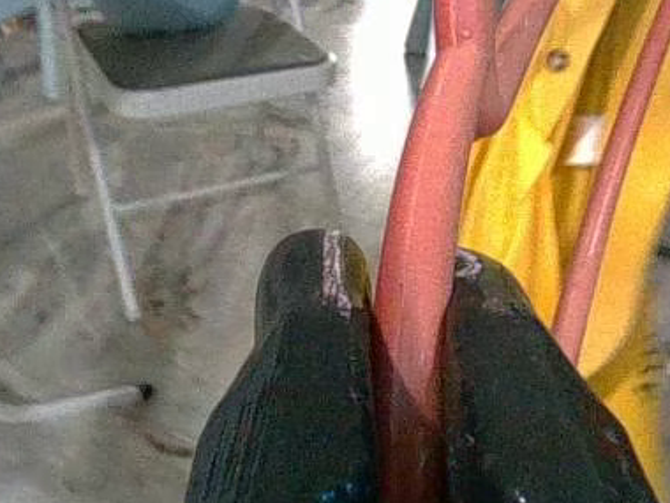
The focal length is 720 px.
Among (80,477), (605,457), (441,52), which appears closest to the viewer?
(605,457)

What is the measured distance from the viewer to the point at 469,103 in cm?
8.5

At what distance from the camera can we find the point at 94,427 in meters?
1.064

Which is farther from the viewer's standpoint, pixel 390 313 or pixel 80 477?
pixel 80 477

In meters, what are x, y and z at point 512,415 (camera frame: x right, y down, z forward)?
(0.015, 0.014, 0.062)

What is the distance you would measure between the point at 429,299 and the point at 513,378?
0.047ft

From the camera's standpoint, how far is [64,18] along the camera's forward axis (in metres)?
1.148

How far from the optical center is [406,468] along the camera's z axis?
0.069 meters

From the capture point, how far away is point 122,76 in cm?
102.5

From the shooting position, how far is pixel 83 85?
1114 mm

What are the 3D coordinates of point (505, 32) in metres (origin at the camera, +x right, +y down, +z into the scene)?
(0.025, -0.032, 0.104)

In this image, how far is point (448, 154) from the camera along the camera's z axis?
0.082 m

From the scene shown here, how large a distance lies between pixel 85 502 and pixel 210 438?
39.85 inches

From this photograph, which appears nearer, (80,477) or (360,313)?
(360,313)

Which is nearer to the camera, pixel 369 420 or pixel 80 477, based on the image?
pixel 369 420

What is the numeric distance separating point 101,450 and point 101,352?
0.648ft

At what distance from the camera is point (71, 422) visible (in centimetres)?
106.6

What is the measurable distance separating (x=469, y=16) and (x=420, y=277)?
33 mm

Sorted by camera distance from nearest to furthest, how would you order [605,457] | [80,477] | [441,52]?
[605,457] → [441,52] → [80,477]

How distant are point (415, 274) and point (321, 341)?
0.014 metres

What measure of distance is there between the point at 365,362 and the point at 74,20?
1.261 m

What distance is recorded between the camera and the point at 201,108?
3.427ft

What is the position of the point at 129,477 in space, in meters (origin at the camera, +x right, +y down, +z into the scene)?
(-0.286, 0.314, 1.003)
